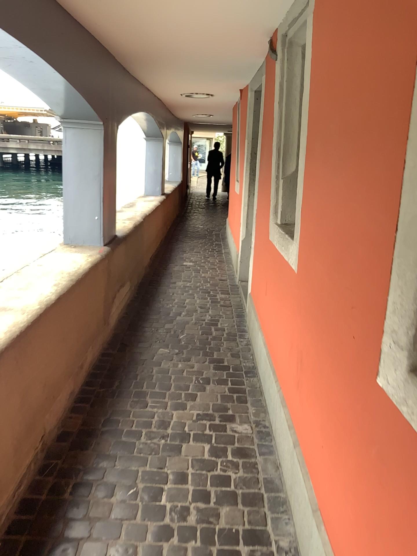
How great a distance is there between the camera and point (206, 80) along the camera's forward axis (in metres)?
4.32

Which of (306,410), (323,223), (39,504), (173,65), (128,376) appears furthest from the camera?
(173,65)

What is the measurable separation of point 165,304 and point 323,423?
9.24 ft

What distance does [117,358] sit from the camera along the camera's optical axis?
307 centimetres

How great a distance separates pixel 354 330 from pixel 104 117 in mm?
2705

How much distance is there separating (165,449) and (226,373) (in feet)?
2.77

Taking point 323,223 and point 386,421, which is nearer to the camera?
point 386,421

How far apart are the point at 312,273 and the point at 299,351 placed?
1.17ft

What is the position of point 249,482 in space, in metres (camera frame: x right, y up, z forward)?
(0.18, -0.90, 1.98)

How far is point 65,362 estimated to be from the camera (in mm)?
2451

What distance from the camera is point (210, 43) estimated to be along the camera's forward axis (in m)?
2.85

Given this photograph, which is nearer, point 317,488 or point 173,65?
point 317,488

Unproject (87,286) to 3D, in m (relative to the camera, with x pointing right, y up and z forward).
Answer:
(-0.73, -0.09, 2.81)

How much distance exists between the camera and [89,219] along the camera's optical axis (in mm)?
3389

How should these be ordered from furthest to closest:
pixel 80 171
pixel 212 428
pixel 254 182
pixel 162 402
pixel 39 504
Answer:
pixel 254 182 > pixel 80 171 > pixel 162 402 > pixel 212 428 > pixel 39 504

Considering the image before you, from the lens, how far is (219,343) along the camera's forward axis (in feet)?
11.1

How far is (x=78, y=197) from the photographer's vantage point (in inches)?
130

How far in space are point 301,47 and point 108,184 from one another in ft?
6.24

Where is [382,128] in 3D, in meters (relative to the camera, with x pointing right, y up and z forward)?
(0.39, 0.32, 1.04)

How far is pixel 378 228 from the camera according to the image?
41.7 inches

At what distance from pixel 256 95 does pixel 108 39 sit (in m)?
1.90

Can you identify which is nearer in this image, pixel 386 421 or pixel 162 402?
pixel 386 421

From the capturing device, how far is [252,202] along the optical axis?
448 cm
